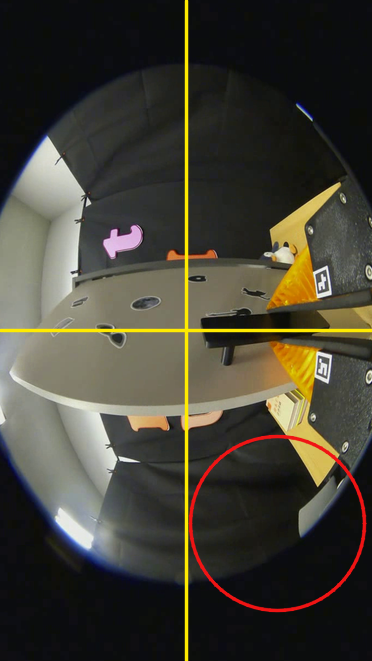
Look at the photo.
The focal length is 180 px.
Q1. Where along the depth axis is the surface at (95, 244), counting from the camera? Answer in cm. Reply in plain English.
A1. That's 83.2 centimetres.

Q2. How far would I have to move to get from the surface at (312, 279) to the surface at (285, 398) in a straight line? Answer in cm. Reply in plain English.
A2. Around 72.0 centimetres, point to point.

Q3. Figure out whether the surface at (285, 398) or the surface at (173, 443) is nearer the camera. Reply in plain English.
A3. The surface at (285, 398), by the look of it.

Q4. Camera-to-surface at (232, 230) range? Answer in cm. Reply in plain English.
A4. About 81.1 centimetres.

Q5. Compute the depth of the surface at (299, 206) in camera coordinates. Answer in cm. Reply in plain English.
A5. It's about 72.2 centimetres away.

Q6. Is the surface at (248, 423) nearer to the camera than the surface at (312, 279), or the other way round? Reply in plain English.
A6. Going with the surface at (312, 279).

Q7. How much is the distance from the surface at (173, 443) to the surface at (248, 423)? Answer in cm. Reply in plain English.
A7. Straight line: 55.1 centimetres.

